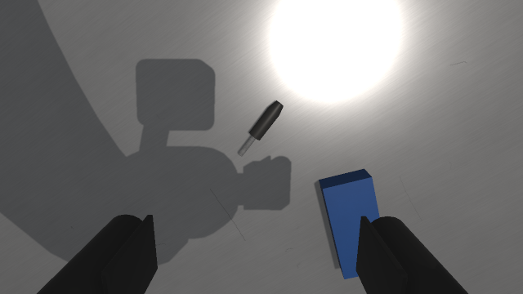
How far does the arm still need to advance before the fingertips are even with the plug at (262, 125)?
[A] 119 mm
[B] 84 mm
A

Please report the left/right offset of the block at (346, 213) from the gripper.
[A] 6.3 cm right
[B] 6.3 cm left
A

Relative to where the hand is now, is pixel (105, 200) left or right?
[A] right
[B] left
B

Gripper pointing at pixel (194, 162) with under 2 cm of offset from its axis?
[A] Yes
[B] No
B

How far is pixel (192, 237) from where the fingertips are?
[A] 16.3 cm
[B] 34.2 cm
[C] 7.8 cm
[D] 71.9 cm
A

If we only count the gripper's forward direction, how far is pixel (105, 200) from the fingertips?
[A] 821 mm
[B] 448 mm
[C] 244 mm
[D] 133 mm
D

